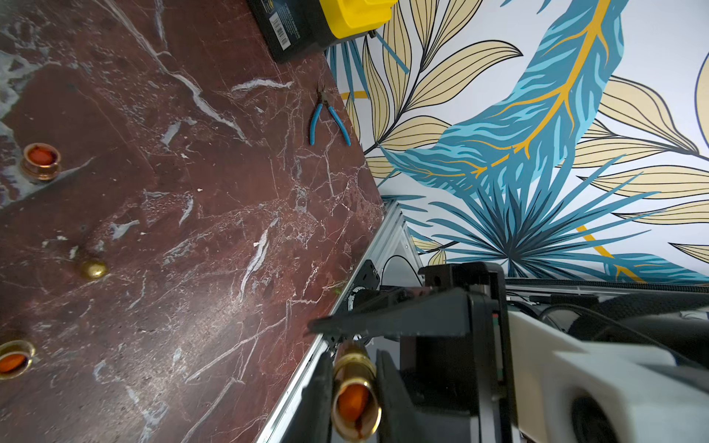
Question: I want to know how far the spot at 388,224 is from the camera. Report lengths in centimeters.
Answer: 68.2 centimeters.

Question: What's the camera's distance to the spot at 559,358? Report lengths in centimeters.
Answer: 8.0 centimeters.

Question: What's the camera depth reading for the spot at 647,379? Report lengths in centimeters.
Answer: 6.5 centimeters.

